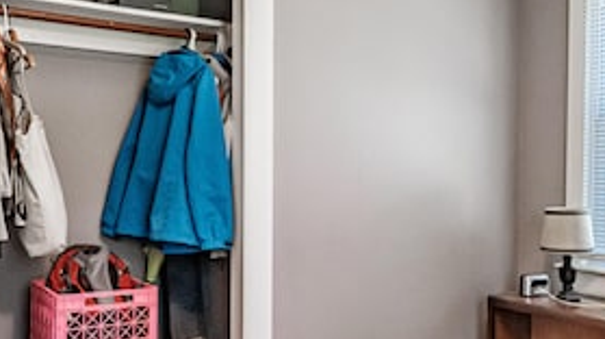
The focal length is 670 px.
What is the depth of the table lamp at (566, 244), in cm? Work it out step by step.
Edge pixels: (565, 205), (565, 301)
True size ≈ 36.3 cm
Apparent size = 301 - 205 = 96 px
Depth = focal length * true size / apparent size = 670 * 36.3 / 96 = 253.3 cm
